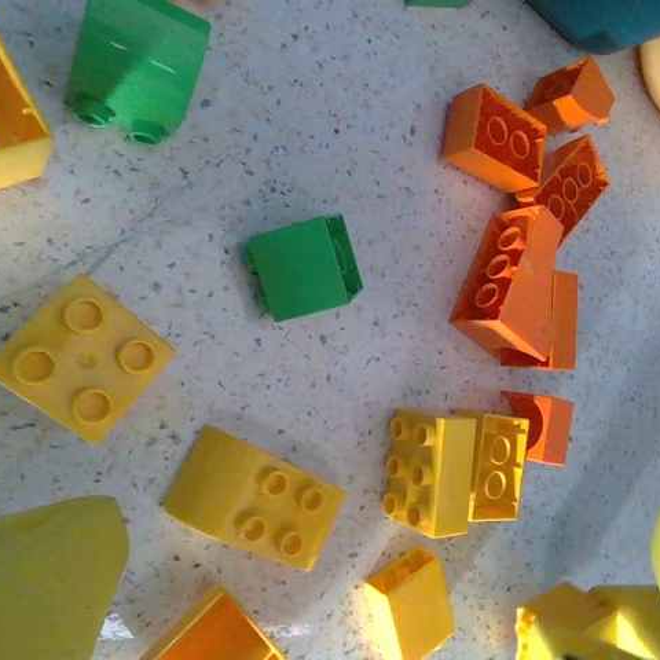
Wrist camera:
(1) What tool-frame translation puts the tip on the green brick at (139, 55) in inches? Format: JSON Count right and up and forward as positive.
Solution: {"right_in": -2.8, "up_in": 2.9, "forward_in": 4.0}
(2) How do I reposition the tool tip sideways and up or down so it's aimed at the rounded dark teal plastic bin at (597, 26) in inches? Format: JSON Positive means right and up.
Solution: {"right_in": 4.3, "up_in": 3.5}
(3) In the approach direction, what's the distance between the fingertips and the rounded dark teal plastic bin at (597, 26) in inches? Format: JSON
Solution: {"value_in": 10.2}
